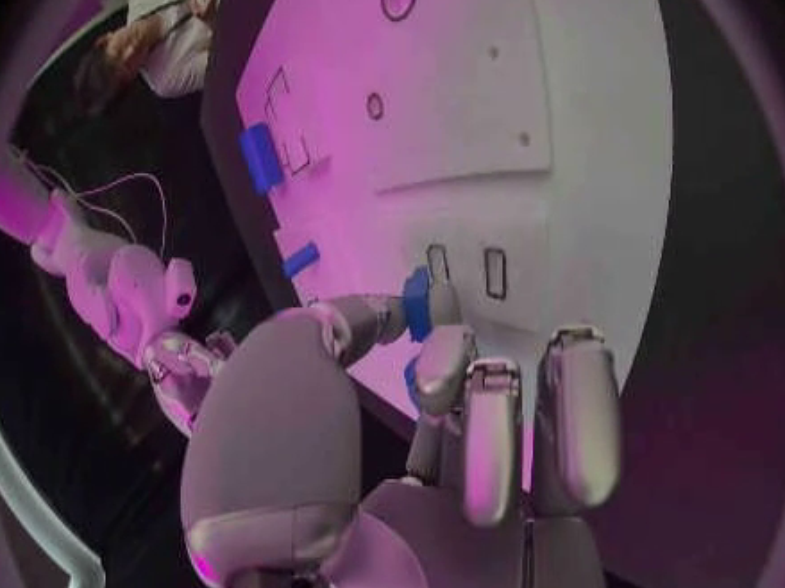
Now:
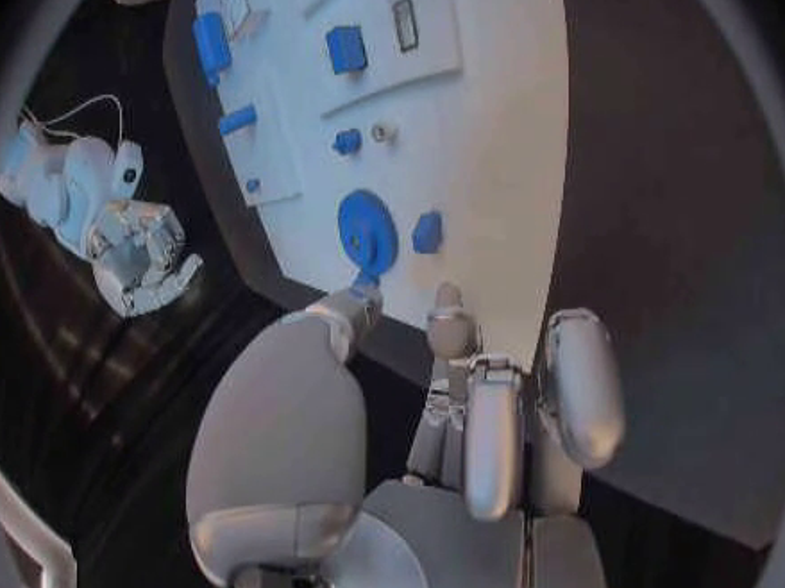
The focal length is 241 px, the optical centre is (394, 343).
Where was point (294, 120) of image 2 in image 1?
[360, 274]
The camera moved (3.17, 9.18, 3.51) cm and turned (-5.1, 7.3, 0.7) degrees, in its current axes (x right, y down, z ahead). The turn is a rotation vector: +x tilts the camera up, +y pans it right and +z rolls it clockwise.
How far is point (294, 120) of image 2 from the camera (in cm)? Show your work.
Match in image 1: (360, 274)
Lens distortion: too large to triangulate
Depth ≈ 17.1 cm
